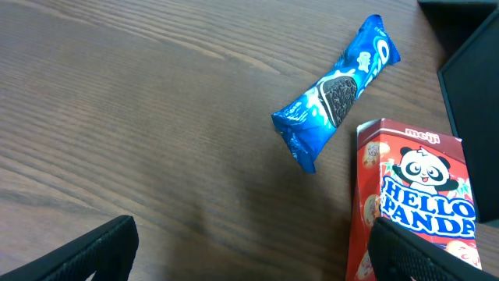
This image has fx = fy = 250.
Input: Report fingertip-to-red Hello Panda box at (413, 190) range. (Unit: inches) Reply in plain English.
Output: 4.7 inches in a straight line.
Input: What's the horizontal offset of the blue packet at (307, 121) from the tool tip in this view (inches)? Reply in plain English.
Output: 1.6 inches to the right, roughly.
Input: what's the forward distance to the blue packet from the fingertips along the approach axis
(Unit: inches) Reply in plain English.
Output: 4.0 inches ahead.
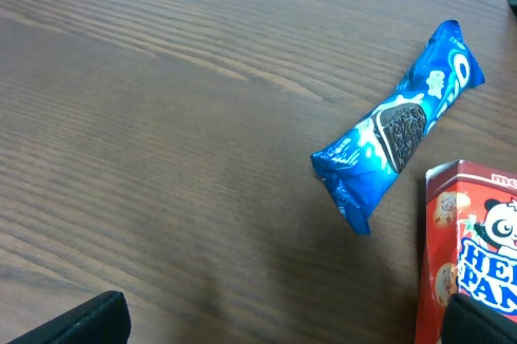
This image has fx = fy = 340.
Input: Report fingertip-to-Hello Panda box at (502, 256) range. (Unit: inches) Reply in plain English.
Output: 4.7 inches in a straight line.
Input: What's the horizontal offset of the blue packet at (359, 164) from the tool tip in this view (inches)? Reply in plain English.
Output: 1.6 inches to the right, roughly.
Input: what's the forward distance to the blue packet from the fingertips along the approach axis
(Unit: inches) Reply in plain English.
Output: 4.0 inches ahead.
